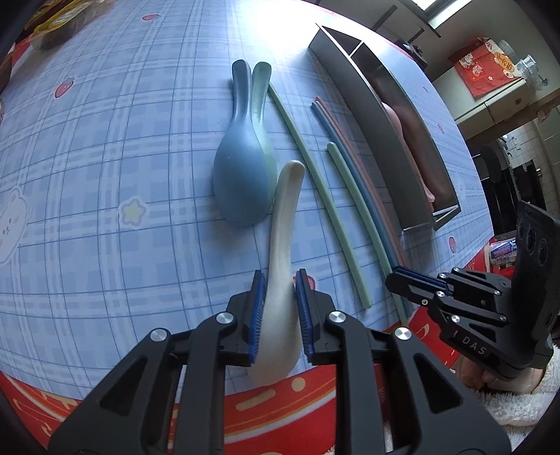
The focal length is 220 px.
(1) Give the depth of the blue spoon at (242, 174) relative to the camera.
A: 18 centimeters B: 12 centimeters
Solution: B
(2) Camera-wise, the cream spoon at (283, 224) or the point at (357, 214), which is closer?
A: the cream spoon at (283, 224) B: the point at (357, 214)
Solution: A
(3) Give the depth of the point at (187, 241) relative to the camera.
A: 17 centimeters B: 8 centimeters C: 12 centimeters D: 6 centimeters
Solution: C
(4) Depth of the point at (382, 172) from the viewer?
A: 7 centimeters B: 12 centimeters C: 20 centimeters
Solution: C
